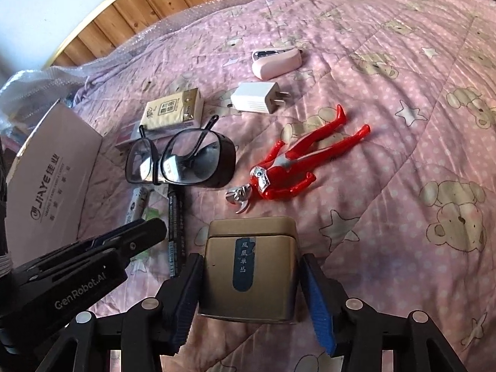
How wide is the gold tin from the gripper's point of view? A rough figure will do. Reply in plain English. The physical width of the gold tin comes out to 44 mm.
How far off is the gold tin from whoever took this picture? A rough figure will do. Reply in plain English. From the lens, the gold tin is about 104 mm away.
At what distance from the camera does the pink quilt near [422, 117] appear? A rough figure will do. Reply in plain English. The distance from the camera to the pink quilt is 152 mm.
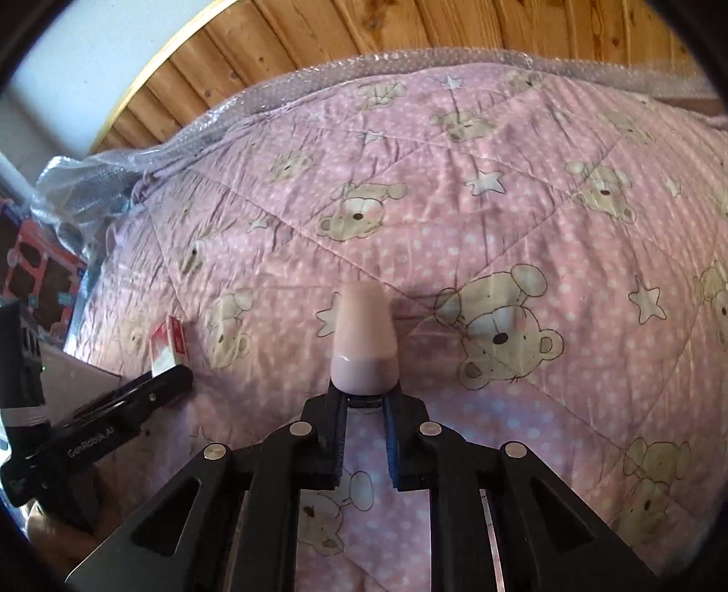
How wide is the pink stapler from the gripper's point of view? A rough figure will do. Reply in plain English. The physical width of the pink stapler comes out to 24 mm.
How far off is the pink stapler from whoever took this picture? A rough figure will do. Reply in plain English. From the lens, the pink stapler is about 100 mm away.
